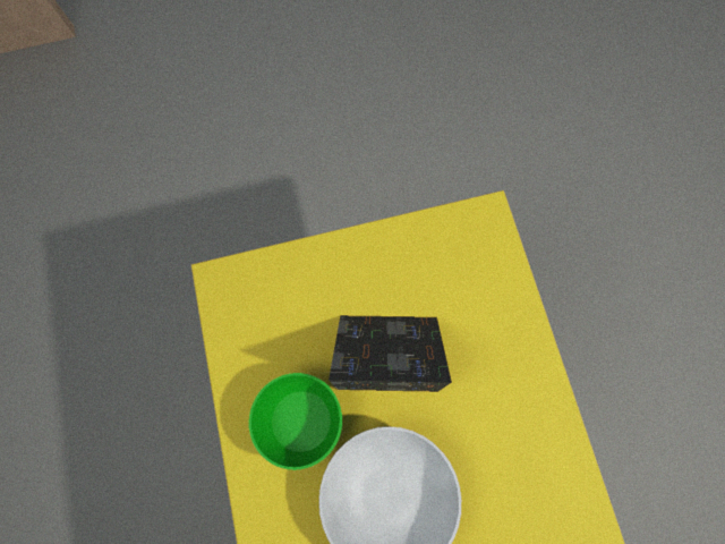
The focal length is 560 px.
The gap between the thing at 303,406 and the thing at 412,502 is 6 mm.
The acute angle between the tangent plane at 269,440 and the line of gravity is 21°.
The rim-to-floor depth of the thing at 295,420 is 57 mm.
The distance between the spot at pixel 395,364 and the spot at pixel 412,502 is 211 mm.
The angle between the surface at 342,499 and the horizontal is 43°.
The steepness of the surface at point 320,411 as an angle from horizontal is 0°.
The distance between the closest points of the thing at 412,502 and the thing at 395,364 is 51 mm.
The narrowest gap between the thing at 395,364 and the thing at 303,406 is 5 mm.
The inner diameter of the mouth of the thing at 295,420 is 117 mm.
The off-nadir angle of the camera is 16°.
